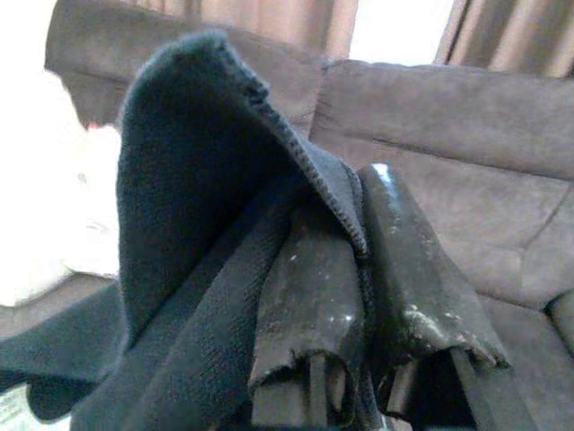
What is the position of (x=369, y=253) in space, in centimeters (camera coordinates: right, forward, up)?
(1.5, 6.6, -0.8)

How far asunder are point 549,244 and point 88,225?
3.288ft

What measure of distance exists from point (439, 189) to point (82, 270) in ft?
2.655

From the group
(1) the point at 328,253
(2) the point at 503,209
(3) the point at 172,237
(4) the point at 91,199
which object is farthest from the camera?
(2) the point at 503,209

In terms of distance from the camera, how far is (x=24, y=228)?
0.690 metres

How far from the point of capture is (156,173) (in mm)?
73

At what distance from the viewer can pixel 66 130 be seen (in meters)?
0.816

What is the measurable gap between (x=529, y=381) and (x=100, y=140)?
3.334 feet

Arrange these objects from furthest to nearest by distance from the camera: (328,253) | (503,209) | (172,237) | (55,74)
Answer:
(55,74), (503,209), (172,237), (328,253)

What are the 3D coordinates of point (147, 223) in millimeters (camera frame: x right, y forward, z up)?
(-31, 79, -3)

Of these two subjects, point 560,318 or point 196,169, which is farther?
point 560,318

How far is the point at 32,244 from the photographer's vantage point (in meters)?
0.681

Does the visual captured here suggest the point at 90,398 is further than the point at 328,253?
Yes

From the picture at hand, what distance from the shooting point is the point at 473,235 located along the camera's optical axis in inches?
33.87

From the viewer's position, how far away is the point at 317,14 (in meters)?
1.103

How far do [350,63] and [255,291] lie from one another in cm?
100.9

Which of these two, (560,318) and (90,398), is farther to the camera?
(560,318)

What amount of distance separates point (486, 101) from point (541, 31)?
12.68 inches

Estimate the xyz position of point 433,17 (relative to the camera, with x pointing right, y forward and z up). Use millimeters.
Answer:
(416, 1028, 550)

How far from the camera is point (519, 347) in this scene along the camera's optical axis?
73.9cm

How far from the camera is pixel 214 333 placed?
0.069 meters

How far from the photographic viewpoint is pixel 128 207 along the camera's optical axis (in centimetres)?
7.5

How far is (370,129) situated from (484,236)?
1.232 ft
